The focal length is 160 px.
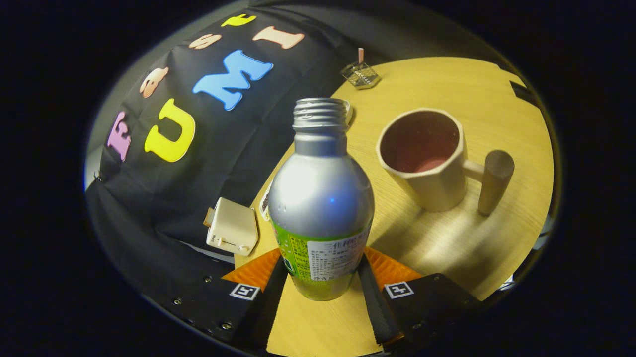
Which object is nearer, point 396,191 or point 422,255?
point 422,255

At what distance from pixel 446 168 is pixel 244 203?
0.808 m

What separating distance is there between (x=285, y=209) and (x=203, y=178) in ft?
2.506

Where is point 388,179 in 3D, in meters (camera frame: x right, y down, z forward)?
(0.108, -0.010, 0.253)

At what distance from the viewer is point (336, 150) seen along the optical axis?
8.0 centimetres

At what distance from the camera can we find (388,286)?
70mm

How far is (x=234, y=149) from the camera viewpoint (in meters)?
0.641

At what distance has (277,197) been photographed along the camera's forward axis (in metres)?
0.081

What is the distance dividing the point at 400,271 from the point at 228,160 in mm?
762

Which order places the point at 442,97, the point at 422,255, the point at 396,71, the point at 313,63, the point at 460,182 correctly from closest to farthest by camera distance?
the point at 460,182
the point at 422,255
the point at 442,97
the point at 396,71
the point at 313,63

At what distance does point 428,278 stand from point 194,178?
0.857 metres

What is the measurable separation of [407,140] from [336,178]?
0.450 feet

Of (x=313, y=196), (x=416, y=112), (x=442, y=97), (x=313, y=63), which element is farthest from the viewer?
(x=313, y=63)

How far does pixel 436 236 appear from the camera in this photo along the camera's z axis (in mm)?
154

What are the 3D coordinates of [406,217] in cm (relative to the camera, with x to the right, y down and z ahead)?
(11.4, 5.2, 19.8)

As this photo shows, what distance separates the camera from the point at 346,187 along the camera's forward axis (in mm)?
77

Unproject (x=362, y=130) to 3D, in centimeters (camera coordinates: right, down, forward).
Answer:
(9.8, -15.3, 37.1)

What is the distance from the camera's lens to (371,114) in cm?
37.6

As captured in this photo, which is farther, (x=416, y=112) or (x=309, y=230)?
(x=416, y=112)

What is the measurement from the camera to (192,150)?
553 millimetres

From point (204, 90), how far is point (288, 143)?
1.788 feet

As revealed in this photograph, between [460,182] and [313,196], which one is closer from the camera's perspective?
[313,196]

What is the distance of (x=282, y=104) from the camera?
2.147ft
